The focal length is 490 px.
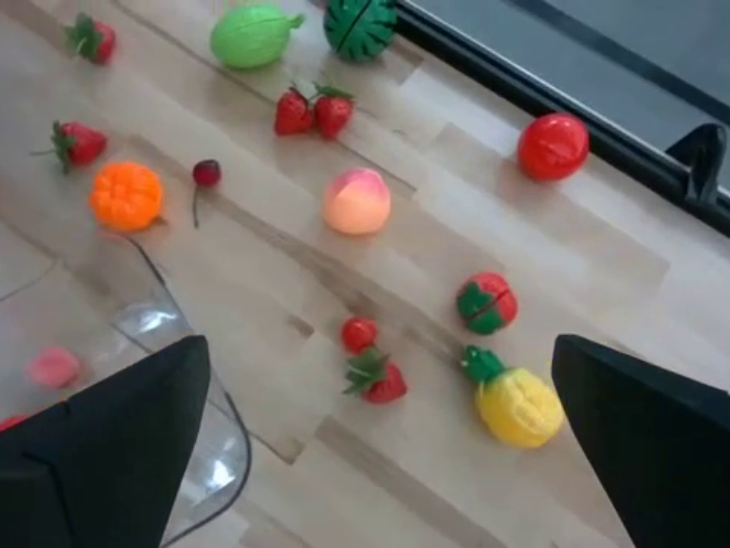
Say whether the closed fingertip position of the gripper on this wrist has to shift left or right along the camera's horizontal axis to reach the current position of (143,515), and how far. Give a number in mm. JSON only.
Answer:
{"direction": "left", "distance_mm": 42}

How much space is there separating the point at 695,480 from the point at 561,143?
1.219ft

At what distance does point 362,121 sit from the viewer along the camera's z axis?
1.426ft

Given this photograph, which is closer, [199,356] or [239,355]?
[199,356]

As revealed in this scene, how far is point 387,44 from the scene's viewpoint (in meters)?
0.427

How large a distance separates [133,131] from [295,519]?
1.090 feet

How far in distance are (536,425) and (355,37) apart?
0.330 m

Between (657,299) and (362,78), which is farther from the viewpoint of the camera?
(362,78)

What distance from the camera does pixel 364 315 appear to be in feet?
1.247

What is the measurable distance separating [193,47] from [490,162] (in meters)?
0.286

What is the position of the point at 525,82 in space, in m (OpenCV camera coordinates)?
(0.143, -0.171, 0.447)

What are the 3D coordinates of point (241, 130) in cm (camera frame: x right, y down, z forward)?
(-10.6, -12.3, 42.1)

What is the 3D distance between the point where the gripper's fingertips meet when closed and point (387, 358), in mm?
236

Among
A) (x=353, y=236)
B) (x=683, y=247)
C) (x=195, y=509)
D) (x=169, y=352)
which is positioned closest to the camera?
(x=169, y=352)

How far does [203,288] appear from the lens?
37.5cm

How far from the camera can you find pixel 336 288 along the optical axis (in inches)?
15.16

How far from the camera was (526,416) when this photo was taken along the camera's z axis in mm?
325

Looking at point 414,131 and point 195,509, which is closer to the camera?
point 195,509

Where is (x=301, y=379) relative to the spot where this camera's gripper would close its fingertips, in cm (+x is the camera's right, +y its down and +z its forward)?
(-5.3, 5.9, 25.2)

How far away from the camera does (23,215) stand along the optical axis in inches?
14.96

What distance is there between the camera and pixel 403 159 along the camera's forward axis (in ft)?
1.399

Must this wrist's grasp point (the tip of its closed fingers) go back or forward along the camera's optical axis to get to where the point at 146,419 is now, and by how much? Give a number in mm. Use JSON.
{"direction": "back", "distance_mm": 33}

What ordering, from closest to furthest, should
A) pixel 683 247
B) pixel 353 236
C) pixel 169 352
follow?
pixel 169 352, pixel 353 236, pixel 683 247

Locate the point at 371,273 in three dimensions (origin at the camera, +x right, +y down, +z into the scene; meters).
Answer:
(0.005, -0.001, 0.391)

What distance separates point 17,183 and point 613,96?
1714mm

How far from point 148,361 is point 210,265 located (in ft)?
0.998

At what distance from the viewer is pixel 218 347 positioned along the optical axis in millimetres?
362
